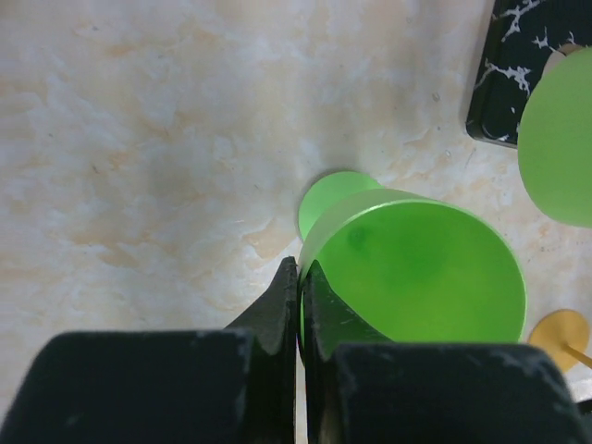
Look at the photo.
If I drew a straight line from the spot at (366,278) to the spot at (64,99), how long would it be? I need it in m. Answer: 0.229 meters
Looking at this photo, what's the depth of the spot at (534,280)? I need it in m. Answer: 0.351 meters
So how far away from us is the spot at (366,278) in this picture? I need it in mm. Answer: 192 millimeters
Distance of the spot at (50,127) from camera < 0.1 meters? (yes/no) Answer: no
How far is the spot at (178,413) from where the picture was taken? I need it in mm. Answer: 30 millimeters
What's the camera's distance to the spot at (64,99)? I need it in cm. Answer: 24.0 centimeters
